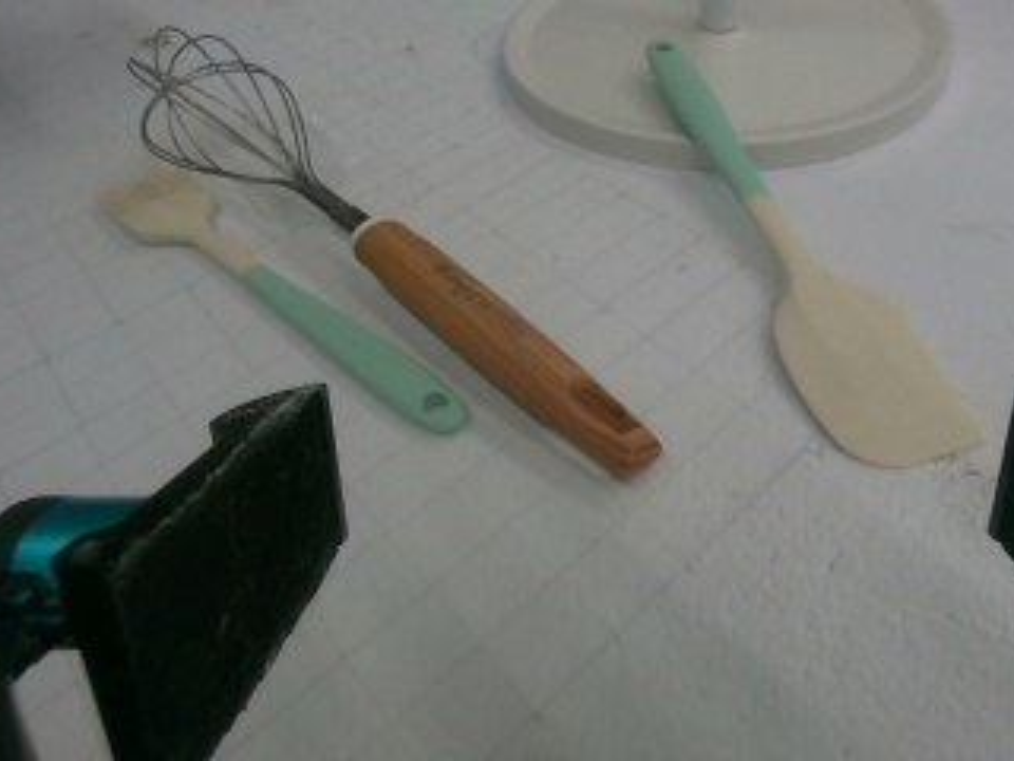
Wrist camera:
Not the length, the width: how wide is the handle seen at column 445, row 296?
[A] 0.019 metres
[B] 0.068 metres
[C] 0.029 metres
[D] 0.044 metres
[A]
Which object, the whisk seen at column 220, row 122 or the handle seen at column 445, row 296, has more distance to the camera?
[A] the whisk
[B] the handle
[A]
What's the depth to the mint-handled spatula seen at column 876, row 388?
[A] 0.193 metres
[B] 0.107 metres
[A]
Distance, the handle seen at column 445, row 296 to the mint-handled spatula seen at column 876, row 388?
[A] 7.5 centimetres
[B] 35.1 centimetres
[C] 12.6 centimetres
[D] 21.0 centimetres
[C]
